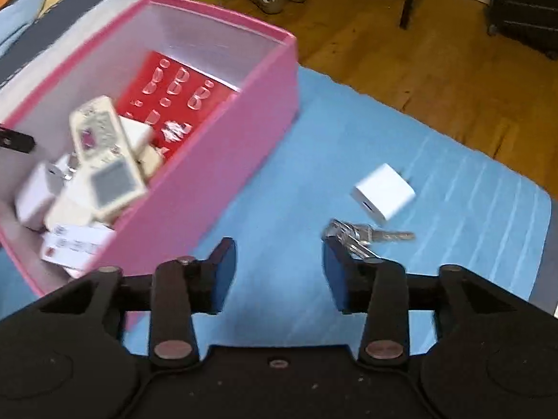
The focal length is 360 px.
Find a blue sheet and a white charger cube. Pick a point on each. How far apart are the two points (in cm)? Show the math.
Blue sheet: at (476, 215), depth ~ 30.4 cm
White charger cube: at (383, 193), depth ~ 31.1 cm
Difference across the image ~ 10.0 cm
Depth difference = 31.1 - 30.4 = 0.7 cm
Straight-line distance = sqrt(difference across the image**2 + depth difference**2) = sqrt(10.0**2 + 0.7**2) = 10.0 cm
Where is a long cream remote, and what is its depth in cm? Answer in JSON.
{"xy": [103, 150], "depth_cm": 31.6}
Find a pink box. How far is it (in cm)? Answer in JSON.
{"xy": [249, 54], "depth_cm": 35.4}
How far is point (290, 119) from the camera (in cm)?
37.1
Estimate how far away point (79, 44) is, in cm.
53.6
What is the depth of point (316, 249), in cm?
30.5
